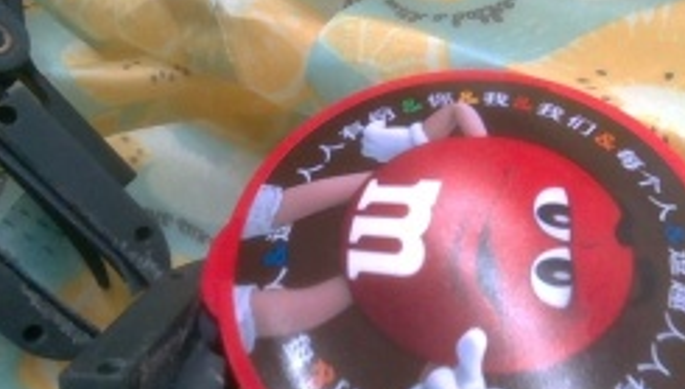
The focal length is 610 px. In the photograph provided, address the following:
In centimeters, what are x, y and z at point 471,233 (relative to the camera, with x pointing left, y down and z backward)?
(-1.4, 0.4, -6.6)

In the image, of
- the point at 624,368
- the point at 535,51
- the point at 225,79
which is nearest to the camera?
the point at 624,368

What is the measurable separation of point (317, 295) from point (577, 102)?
4.1 centimetres

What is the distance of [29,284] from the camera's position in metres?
0.103

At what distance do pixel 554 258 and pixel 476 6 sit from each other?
0.069 m

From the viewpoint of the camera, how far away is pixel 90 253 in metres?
0.117

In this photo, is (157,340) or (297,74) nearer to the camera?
(157,340)

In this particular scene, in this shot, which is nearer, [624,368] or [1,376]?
[624,368]

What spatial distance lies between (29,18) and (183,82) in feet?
0.116

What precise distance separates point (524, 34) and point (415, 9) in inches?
1.03

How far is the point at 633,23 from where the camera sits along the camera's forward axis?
3.85 inches

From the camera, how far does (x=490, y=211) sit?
2.66 inches

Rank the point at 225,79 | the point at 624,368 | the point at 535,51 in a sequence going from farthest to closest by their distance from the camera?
1. the point at 225,79
2. the point at 535,51
3. the point at 624,368

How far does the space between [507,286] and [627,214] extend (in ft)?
0.057

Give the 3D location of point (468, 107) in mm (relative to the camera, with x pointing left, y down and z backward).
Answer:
(-16, -11, -77)

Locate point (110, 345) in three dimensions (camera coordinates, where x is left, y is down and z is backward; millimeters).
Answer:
(25, 16, -66)

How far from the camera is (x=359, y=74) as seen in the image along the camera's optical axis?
11.7 centimetres

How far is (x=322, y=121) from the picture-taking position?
0.079 meters

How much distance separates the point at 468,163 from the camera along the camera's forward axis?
2.81 inches

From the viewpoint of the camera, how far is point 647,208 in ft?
0.219

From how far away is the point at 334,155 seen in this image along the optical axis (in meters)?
0.076

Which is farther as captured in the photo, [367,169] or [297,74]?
[297,74]

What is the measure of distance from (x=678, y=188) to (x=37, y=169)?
3.79 inches
